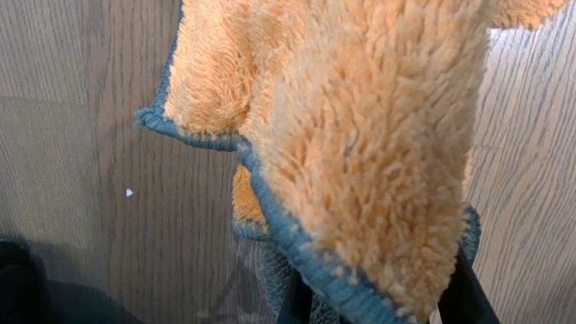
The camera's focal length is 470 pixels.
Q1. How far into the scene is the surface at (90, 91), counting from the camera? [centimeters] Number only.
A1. 43.5

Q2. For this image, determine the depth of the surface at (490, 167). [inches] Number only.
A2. 15.9

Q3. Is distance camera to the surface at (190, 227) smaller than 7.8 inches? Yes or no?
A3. no

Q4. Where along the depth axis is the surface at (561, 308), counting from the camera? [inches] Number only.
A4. 17.6

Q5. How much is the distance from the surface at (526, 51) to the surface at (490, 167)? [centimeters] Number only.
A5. 10.1

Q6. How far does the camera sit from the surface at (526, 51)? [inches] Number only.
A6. 14.3

